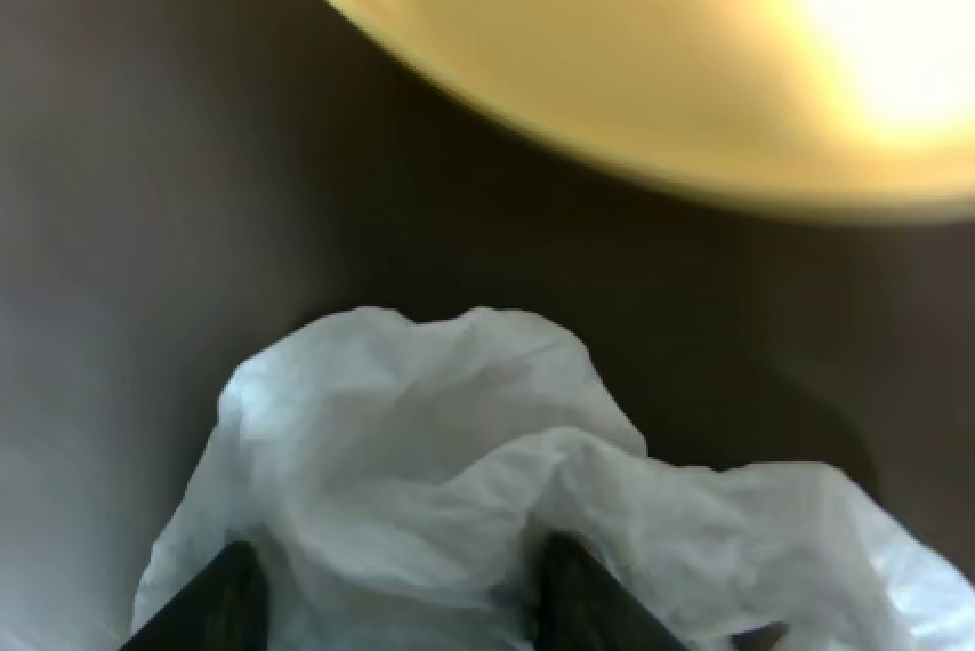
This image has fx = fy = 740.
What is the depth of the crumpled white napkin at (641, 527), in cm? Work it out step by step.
True size: about 9.5 cm
Edge pixels: (165, 527), (900, 527)
Size in pixels = 900 - 165 = 735 px
Depth = focal length * true size / size in pixels = 740 * 9.5 / 735 = 9.6 cm
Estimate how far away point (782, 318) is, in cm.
10.9
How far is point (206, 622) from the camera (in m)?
0.075
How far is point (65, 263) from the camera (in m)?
0.101
